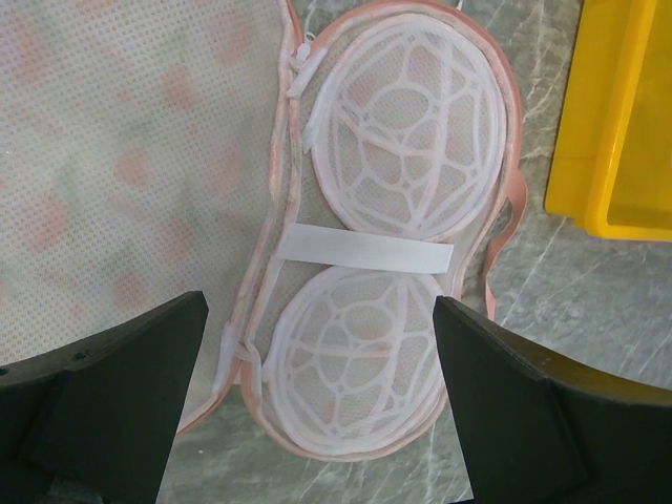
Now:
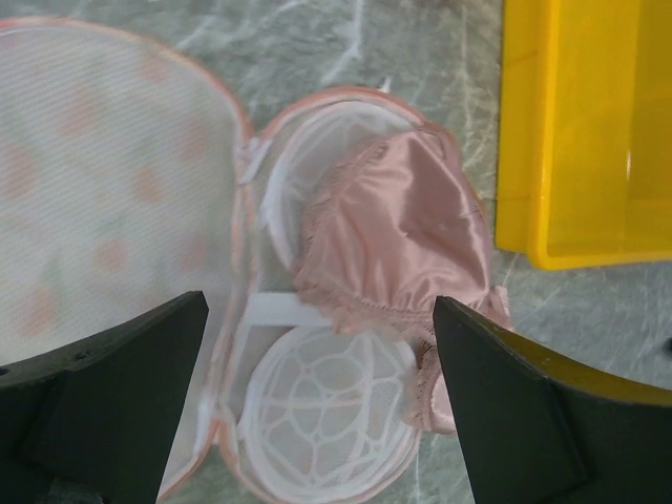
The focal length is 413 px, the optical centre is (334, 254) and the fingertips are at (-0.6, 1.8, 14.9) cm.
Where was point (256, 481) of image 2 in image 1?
[277, 426]
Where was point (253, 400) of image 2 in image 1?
[281, 341]
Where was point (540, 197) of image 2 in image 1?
[609, 158]
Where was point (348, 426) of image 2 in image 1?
[373, 379]
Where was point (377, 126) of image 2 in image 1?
[443, 51]
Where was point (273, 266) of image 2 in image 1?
[314, 195]
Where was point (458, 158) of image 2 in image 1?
[520, 106]
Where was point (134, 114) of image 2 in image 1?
out of view
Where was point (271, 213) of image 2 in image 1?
[317, 136]
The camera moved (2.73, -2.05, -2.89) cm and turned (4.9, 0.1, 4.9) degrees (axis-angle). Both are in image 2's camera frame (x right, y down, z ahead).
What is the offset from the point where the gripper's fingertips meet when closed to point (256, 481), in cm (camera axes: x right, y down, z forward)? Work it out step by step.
In image 1: (277, 426)
Lens distortion: small
With the camera's turn undone = (277, 426) rotated by (-4.9, -0.1, -4.9) degrees = (291, 474)
Parallax in x = 291 - 256 = 35 px
Pixels from centre = 291 - 334 = -43 px
Depth = (focal length × move right - pixels from centre × move ahead) / parallax = (413 × 2.73 - (-43) × (-2.89)) / 35 = (1127.49 - 124.27) / 35 = 1003.22 / 35 = 28.7 cm
Right of the camera ≈ -5.5 cm
Down from the camera ≈ 16.0 cm
From the fingertips = (right, down, depth) - fingertips = (-5.5, 16.0, 28.7) - (-0.6, 1.8, 14.9) = (-4.9, 14.2, 13.8) cm
Between the fingers? no
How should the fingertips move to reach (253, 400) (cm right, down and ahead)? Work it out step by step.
In image 1: (281, 341)
Lens distortion: small
With the camera's turn undone = (281, 341) rotated by (-4.9, -0.1, -4.9) degrees = (288, 383)
Parallax in x = 288 - 253 = 35 px
Pixels from centre = 288 - 334 = -46 px
Depth = (focal length × move right - pixels from centre × move ahead) / parallax = (413 × 2.73 - (-46) × (-2.89)) / 35 = (1127.49 - 132.94) / 35 = 994.55 / 35 = 28.4 cm
Right of the camera = (x - centre x) × depth / focal length = (253 - 334) × 28.4 / 413 = -5.6 cm
Down from the camera = (y - centre y) × depth / focal length = (400 - 254) × 28.4 / 413 = 10.0 cm
From the fingertips = (right, down, depth) - fingertips = (-5.6, 10.0, 28.4) - (-0.6, 1.8, 14.9) = (-5.0, 8.2, 13.5) cm
Between the fingers? no
